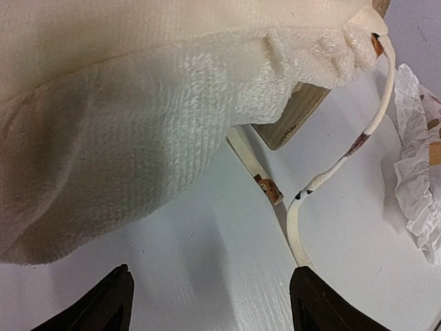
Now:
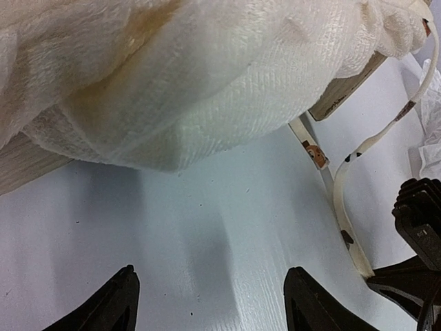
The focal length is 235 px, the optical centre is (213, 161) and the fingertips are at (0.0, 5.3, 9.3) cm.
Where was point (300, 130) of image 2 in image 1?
[252, 163]
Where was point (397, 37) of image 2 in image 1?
[333, 64]
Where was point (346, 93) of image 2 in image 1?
[298, 121]
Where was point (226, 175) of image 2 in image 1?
[169, 219]
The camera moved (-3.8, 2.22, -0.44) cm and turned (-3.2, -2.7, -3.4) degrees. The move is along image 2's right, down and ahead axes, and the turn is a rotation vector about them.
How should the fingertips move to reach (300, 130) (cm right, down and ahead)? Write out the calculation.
Same point in image 1: (252, 163)
Lens distortion: too large to triangulate
Estimated depth ≈ 21.3 cm
Right of the camera ≈ 8.3 cm
Down from the camera ≈ -3.0 cm
From the fingertips = (right, down, depth) - fingertips = (8.3, -3.0, 21.3) - (0.0, 5.3, 9.3) = (8.3, -8.3, 12.0) cm
Between the fingers? no
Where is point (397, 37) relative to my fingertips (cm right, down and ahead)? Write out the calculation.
Same point in image 1: (333, 64)
Lens distortion: too large to triangulate
Estimated depth ≈ 8.0 cm
Right of the camera ≈ 9.1 cm
Down from the camera ≈ -6.2 cm
From the fingertips = (right, down, depth) - fingertips = (9.1, -6.2, 8.0) - (0.0, 5.3, 9.3) = (9.1, -11.5, -1.3) cm
Between the fingers? no
